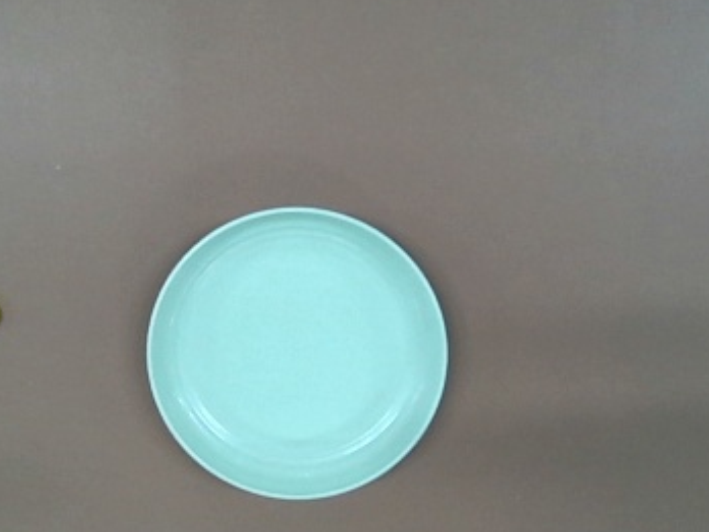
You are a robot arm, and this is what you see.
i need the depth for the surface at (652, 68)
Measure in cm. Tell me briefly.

Roughly 53.2 centimetres from the viewpoint.

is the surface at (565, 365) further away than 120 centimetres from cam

nope

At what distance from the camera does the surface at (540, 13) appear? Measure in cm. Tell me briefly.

Approximately 52.4 centimetres.

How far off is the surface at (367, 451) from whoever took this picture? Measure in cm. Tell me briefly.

Depth: 54.1 centimetres.

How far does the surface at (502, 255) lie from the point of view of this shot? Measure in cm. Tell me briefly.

Estimated at 54.2 centimetres.

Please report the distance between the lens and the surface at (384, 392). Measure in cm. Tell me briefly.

About 54.4 centimetres.

